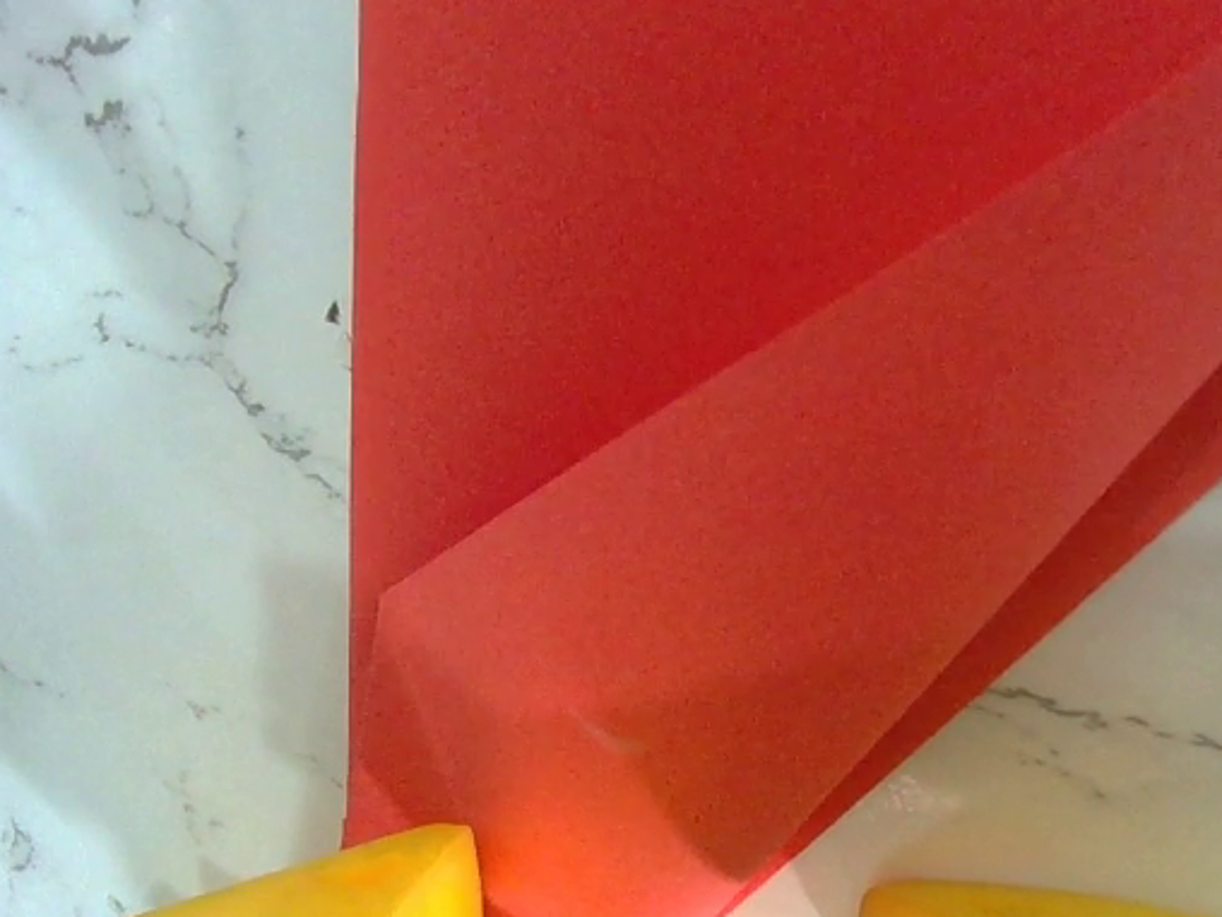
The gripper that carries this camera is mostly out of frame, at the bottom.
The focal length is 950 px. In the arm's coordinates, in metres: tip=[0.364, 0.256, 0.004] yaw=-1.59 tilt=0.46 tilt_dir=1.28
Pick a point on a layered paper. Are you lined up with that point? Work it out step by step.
Layered paper: pixel (768, 410)
Spot straight below the gripper: (700, 878)
Gap right in the picture ≈ 0.007 m
Gap up in the picture ≈ 0.048 m
Picture right, in the arm's axes = (cos(yaw), sin(yaw)) = (cos(-1.59), sin(-1.59)) = (-0.019, -1.000)
Picture up, in the arm's axes = (-sin(yaw), cos(yaw)) = (1.000, -0.019)
Move = gap right × picture right + gap up × picture up = 0.007 × (-0.019, -1.000) + 0.048 × (1.000, -0.019) = (0.048, -0.008) m
Goal = tip + move = (0.364, 0.256) + (0.048, -0.008) = (0.412, 0.248) m
Distance to move = √(0.048² + (-0.008)²) = 0.049 m
Lined up (within 0.02 m)? 0.049 ≥ 0.02, so no
